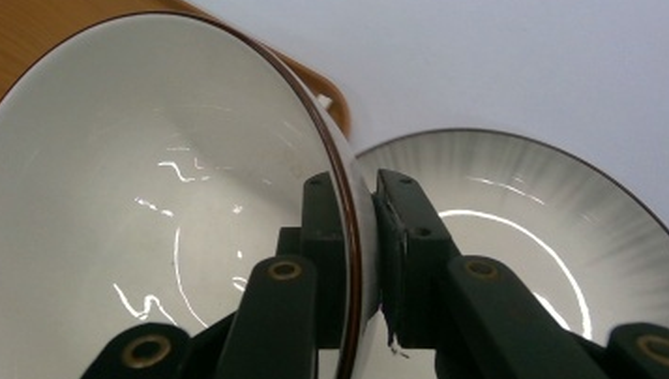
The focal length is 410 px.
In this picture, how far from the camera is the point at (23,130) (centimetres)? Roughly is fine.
14 cm.
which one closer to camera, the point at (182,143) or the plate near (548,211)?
The point at (182,143).
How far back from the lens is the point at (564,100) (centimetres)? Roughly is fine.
23 cm.
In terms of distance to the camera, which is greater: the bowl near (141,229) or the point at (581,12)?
The point at (581,12).
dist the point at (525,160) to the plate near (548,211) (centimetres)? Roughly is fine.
3 cm.
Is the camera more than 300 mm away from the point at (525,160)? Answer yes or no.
No.
